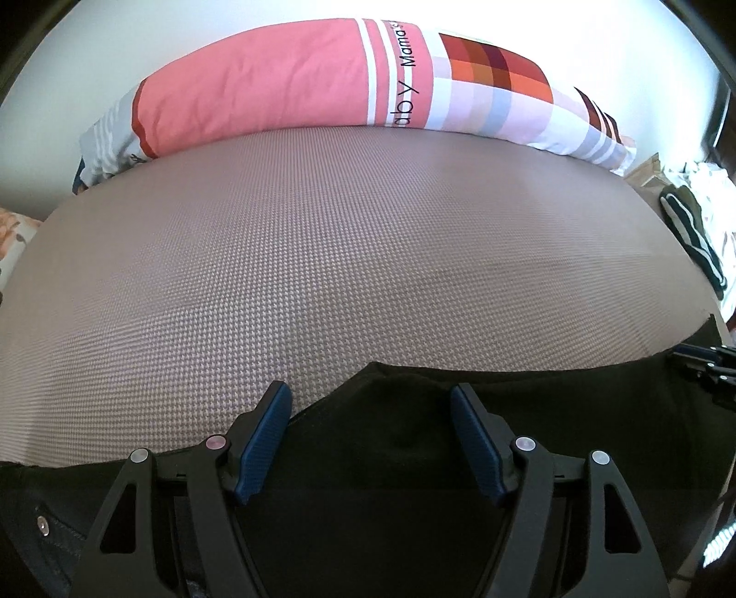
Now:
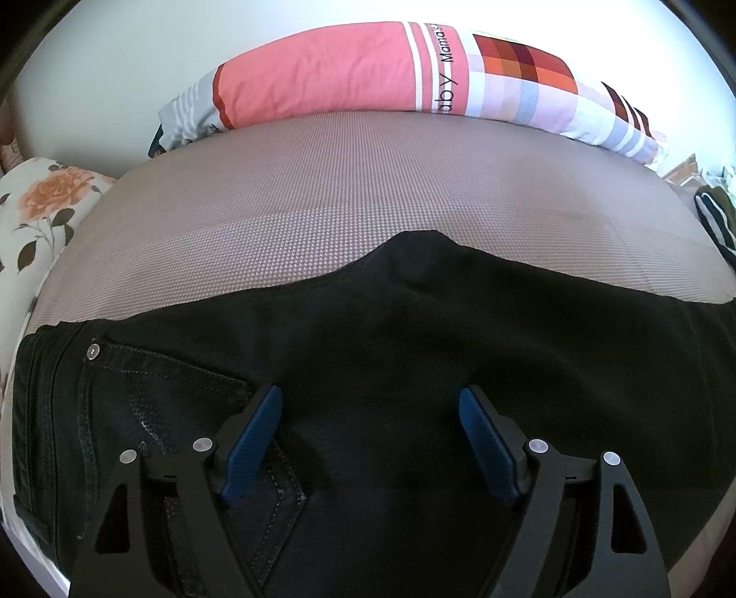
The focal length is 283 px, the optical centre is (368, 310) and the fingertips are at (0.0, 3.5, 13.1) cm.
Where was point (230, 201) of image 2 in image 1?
[141, 273]
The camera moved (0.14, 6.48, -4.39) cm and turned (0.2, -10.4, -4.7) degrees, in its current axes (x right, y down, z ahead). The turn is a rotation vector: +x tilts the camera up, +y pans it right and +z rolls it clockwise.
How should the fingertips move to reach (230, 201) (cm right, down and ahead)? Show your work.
In image 1: (141, 273)
Lens distortion: too large to triangulate
Depth ≈ 21.8 cm
Right of the camera ≈ -12.4 cm
Down from the camera ≈ -9.7 cm
From the fingertips = (right, down, depth) - fingertips = (-12.4, -9.7, 21.8) - (0.0, 3.5, 13.1) = (-12.4, -13.2, 8.7) cm
If I closed now, would that point be between the fingertips? no
